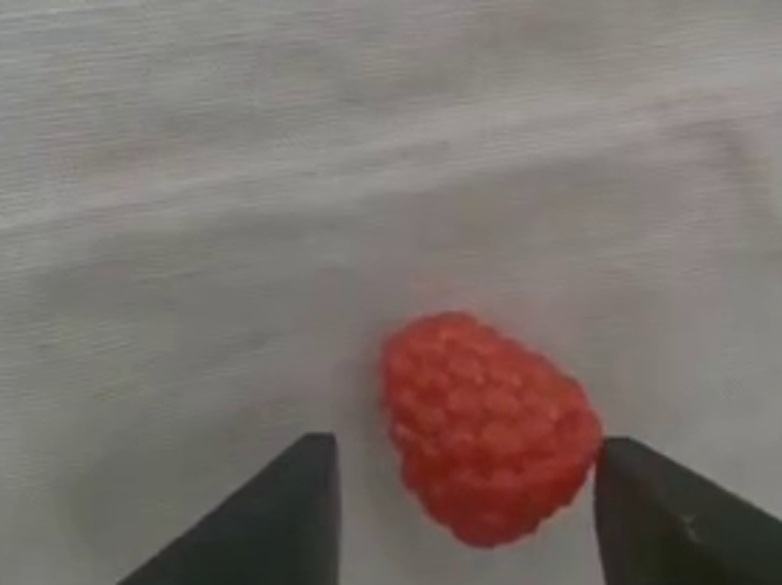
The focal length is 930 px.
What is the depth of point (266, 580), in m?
0.069
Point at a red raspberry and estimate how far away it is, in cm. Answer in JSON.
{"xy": [492, 425], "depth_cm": 9.0}
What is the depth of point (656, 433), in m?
0.122
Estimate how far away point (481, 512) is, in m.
0.092
